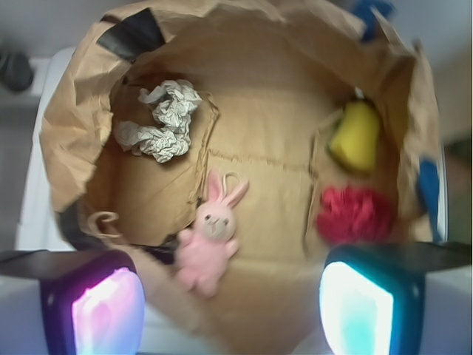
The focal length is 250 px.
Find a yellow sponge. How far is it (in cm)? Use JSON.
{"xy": [352, 146], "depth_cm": 21.7}
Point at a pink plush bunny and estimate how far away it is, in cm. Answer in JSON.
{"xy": [205, 247], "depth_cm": 19.7}
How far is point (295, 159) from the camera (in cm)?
24.2
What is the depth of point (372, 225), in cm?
19.8
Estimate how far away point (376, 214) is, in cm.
19.7
